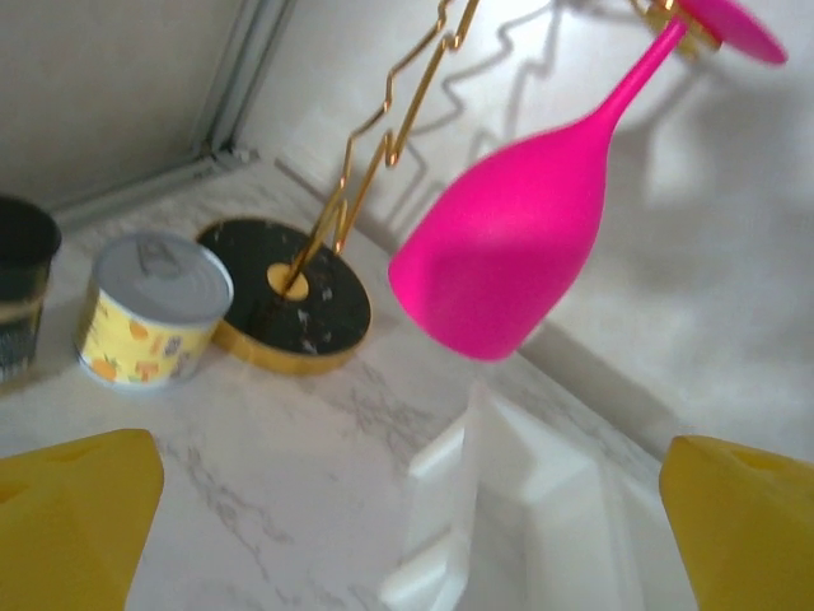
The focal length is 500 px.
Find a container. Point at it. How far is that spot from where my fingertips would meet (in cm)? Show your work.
Where the fingertips would meet: at (410, 458), depth ≈ 9.5 cm
Container: at (159, 292), depth ≈ 27.5 cm
Forward = object depth − fingertip depth = 27.5 − 9.5 = 18.0 cm
Right of the fingertips ≈ -13.7 cm
Down from the fingertips ≈ -3.6 cm
Straight-line distance = √(forward² + right² + down²) = √(18.0² + (-13.7)² + (-3.6)²) = 22.9 cm
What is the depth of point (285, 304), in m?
0.381
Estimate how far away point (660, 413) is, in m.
0.568
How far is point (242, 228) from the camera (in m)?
0.412
